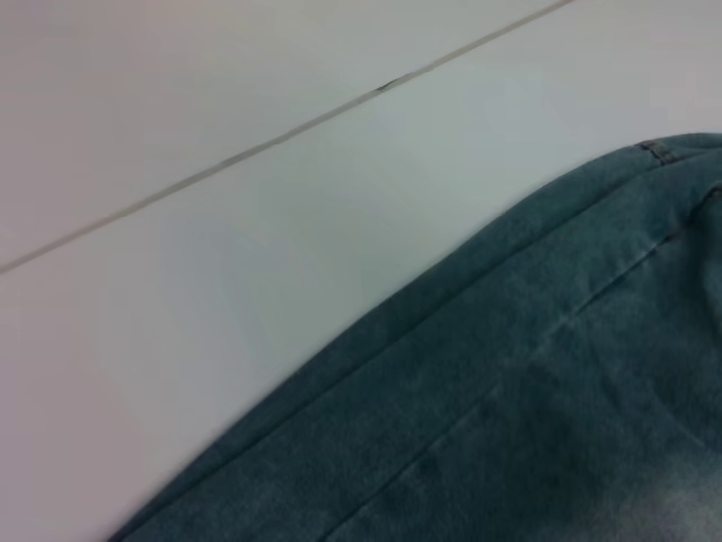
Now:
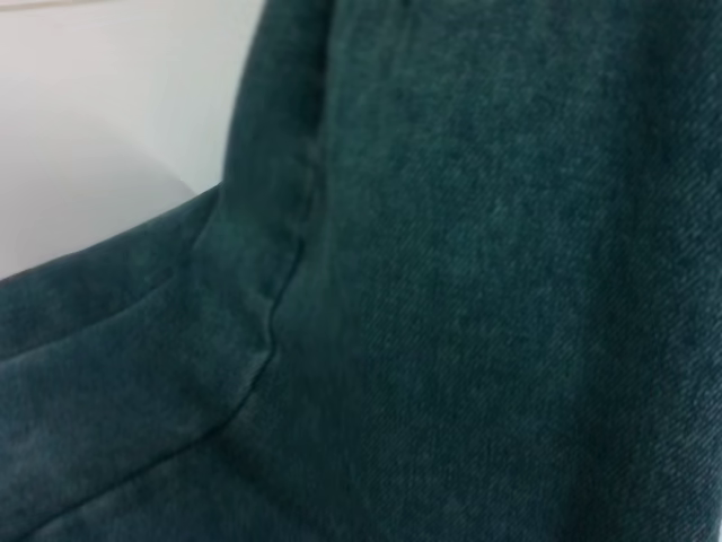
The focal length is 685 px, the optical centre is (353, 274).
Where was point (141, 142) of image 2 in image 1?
[588, 140]
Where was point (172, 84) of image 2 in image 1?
[596, 84]
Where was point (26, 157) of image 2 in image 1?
[521, 165]
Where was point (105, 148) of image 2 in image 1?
[566, 149]
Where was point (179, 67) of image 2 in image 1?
[597, 67]
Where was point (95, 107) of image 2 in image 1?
[550, 117]
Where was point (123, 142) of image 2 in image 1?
[576, 142]
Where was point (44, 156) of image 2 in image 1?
[531, 162]
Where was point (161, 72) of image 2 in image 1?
[586, 76]
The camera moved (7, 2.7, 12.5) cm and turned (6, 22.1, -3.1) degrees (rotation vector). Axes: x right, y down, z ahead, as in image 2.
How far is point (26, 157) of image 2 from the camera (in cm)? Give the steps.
Same point in image 1: (521, 165)
Lens distortion: small
Corrected for the turn = (521, 165) rotated by (-6, -22.1, 3.1) degrees = (256, 242)
Disparity in x = 256 - 26 = 230 px
Pixels from centre = 256 - 353 = -97 px
Depth = (focal length * move right - pixels from centre * move ahead) / disparity = (685 * 7 - (-97) * 12.5) / 230 = (4795 - (-1212.5)) / 230 = 6007.5 / 230 = 26.1 cm
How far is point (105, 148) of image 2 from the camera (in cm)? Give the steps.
Same point in image 1: (566, 149)
Lens distortion: small
Corrected for the turn = (566, 149) rotated by (-6, -22.1, 3.1) degrees = (298, 231)
Disparity in x = 298 - 105 = 193 px
Pixels from centre = 298 - 353 = -55 px
Depth = (focal length * move right - pixels from centre * move ahead) / disparity = (685 * 7 - (-55) * 12.5) / 193 = (4795 - (-687.5)) / 193 = 5482.5 / 193 = 28.4 cm
